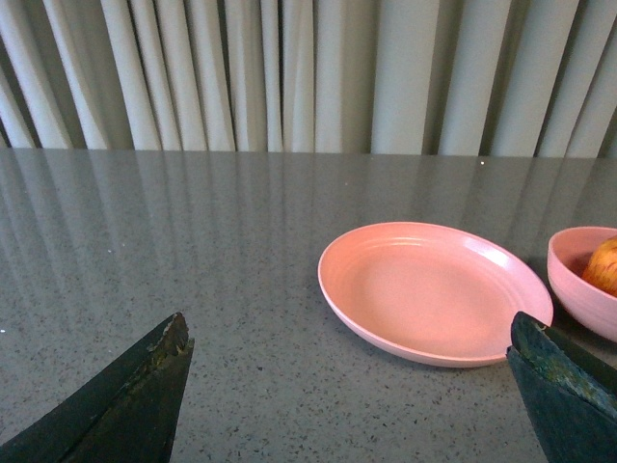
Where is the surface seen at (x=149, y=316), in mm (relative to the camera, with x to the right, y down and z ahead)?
(-134, 67, 324)

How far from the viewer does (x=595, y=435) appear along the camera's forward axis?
0.072 metres

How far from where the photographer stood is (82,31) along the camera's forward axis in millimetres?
634

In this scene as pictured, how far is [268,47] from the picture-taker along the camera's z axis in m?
0.628

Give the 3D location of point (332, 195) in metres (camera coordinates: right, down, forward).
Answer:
(0.034, -0.060, 0.557)

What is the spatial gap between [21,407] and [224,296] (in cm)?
16.0

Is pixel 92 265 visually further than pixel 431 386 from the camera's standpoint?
Yes

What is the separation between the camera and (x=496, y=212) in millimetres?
516

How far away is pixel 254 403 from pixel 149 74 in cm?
60.0

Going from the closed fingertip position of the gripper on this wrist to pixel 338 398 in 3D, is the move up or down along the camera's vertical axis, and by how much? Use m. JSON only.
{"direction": "down", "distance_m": 0.087}

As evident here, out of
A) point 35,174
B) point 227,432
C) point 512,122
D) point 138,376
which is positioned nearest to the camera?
point 138,376

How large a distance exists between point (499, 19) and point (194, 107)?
0.520m

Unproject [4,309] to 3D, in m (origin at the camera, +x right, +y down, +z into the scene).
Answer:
(-0.262, 0.062, 0.329)

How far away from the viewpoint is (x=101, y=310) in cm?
33.0

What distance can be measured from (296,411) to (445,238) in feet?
0.820

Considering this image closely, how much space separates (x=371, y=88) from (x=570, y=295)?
0.515m

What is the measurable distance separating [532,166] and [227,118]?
1.823ft

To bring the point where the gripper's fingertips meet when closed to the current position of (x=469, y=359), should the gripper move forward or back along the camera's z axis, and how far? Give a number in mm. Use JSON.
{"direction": "forward", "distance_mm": 149}

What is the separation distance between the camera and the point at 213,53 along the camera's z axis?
63.1 centimetres

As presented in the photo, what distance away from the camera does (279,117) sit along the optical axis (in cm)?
69.7

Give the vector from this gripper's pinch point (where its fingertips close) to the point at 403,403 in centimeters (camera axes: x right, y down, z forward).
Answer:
(5.4, 8.9, 15.2)

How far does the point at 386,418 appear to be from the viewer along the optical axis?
0.801 feet

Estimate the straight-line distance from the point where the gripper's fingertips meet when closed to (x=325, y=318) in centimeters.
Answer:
22.8

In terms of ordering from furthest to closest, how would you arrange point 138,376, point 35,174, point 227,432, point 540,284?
point 35,174 → point 540,284 → point 227,432 → point 138,376

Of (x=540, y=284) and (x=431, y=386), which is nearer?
(x=431, y=386)

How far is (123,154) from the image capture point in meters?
0.702

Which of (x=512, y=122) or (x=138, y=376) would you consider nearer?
(x=138, y=376)
